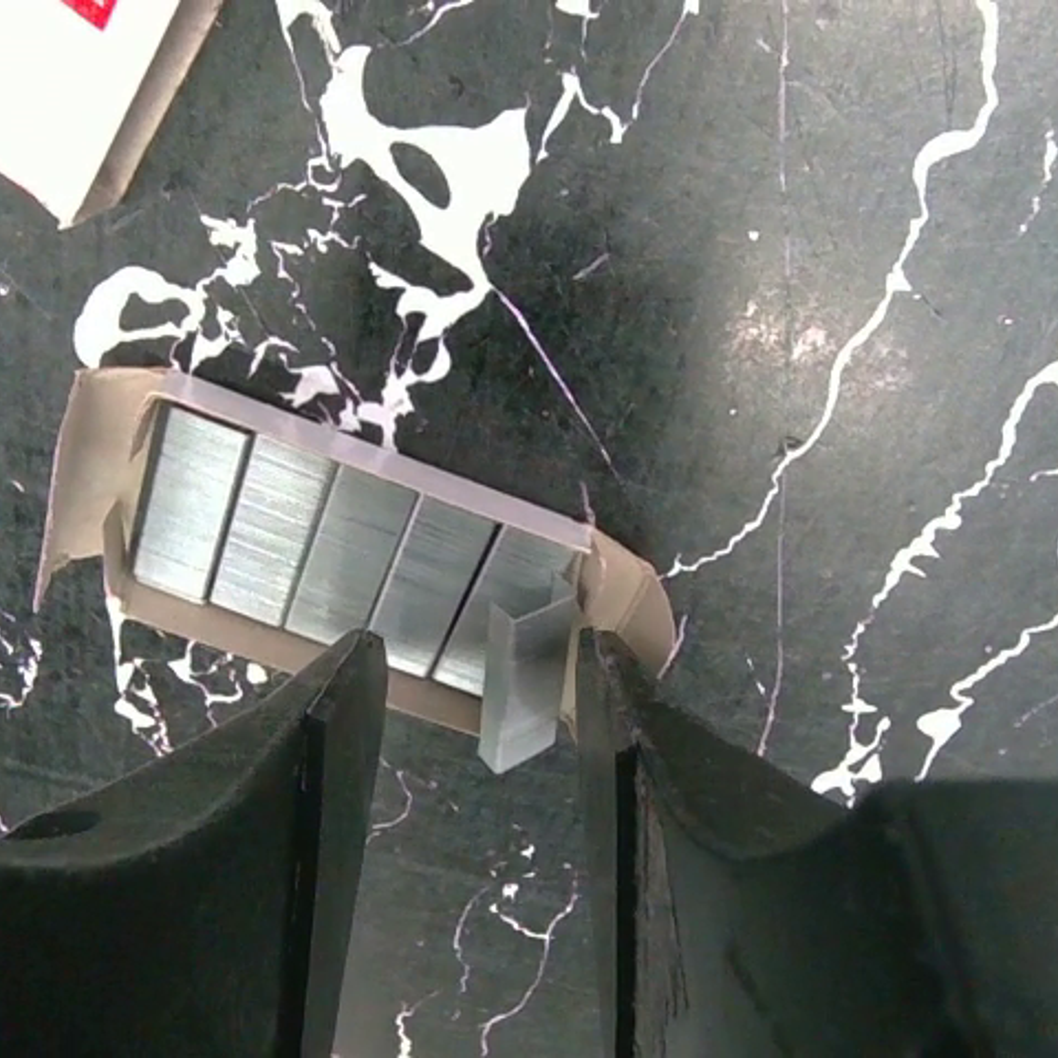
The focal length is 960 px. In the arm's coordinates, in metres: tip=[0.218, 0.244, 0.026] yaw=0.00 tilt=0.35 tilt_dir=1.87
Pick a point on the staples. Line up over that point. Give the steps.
Staples: pixel (318, 541)
Going straight down, the gripper lands at: (479, 625)
Error right in the image ≈ -0.025 m
Error up in the image ≈ 0.015 m
Image right, in the arm's axes = (cos(yaw), sin(yaw)) = (cos(0.00), sin(0.00)) = (1.000, 0.000)
Image up, in the arm's axes = (-sin(yaw), cos(yaw)) = (0.000, 1.000)
Move = error right × image right + error up × image up = -0.025 × (1.000, 0.000) + 0.015 × (0.000, 1.000) = (-0.025, 0.015) m
Target = tip + move = (0.218, 0.244) + (-0.025, 0.015) = (0.193, 0.259) m
Distance to move = √((-0.025)² + 0.015²) = 0.029 m
Lined up already (within 0.02 m)? 0.029 ≥ 0.02, so no
